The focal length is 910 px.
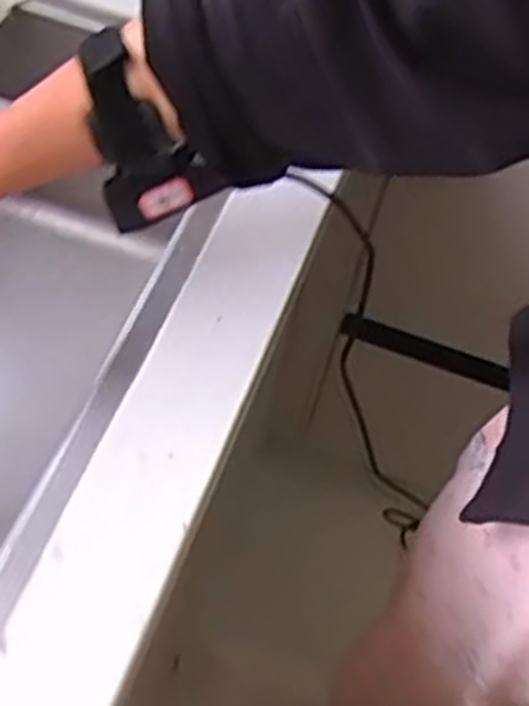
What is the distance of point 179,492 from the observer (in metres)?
0.462

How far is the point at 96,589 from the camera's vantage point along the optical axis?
429 millimetres

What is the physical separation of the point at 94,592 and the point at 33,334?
363 millimetres

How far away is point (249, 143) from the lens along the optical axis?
0.426 metres

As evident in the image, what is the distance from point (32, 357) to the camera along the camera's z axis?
748 mm

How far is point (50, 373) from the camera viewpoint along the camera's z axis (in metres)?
0.751

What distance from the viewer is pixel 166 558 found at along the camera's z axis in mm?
442

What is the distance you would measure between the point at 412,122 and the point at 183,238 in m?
0.205

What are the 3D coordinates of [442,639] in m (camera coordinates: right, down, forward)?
(0.120, 0.194, 0.636)

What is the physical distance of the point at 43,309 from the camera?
2.471 ft

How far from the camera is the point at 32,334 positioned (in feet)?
2.456

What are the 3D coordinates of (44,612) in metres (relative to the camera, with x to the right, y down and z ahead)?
(-0.102, 0.119, 0.421)

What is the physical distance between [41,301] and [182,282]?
26.2cm

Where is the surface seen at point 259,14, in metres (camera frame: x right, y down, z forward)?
(-0.003, -0.146, 0.387)

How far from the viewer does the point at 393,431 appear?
0.861 metres

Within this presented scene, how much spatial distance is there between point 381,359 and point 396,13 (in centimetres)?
53.4

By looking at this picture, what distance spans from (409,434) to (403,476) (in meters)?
0.040

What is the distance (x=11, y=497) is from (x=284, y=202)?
32.9 centimetres
